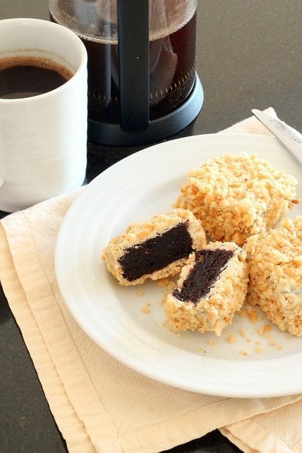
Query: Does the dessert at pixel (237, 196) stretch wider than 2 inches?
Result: Yep.
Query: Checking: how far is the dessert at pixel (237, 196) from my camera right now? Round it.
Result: 64 centimetres.
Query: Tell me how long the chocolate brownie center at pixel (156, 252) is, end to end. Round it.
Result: 5 centimetres.
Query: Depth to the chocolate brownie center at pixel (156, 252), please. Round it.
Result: 63 centimetres.
